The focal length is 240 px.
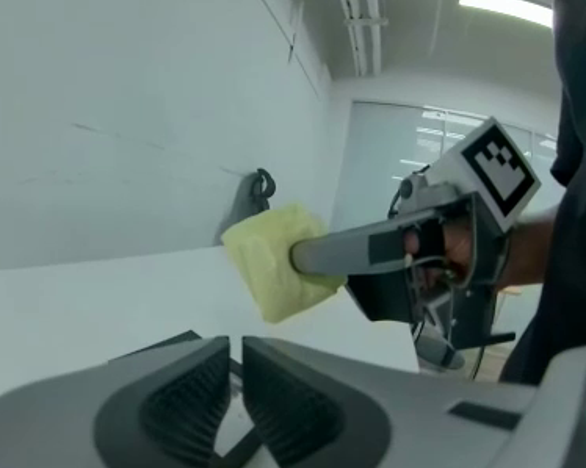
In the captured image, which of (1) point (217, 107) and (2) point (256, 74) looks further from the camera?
(2) point (256, 74)

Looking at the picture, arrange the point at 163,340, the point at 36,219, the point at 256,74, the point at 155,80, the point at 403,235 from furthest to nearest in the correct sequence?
the point at 256,74 > the point at 155,80 > the point at 36,219 > the point at 163,340 > the point at 403,235

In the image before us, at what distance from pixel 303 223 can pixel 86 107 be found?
0.694 meters

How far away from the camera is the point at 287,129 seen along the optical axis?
1693mm

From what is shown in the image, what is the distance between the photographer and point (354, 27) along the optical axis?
5.805ft

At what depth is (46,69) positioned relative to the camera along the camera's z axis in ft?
0.959

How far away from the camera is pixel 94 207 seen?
1.747 ft

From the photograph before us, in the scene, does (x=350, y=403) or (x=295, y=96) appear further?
(x=295, y=96)

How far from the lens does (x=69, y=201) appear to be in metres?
0.455

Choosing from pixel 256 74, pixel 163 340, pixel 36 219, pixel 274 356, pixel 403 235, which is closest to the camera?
pixel 274 356

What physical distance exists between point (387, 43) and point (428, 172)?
340.0cm

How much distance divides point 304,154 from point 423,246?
2.108 metres

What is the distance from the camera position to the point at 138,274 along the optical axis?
389 millimetres

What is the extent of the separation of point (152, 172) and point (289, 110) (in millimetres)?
1271

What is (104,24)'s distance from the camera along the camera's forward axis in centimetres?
37.9

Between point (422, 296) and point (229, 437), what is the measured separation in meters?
0.185

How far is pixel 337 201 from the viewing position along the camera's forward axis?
106.89 inches

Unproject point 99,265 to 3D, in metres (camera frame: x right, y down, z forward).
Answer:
(-0.375, 0.068, 0.363)

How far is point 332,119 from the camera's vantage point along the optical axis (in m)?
2.658

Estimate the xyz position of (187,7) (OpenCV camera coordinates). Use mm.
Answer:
(-355, -881, 615)

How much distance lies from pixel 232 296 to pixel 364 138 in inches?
104.63

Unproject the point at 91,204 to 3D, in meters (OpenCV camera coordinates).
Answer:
(-0.576, -0.083, 0.521)

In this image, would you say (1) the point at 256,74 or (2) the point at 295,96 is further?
(2) the point at 295,96
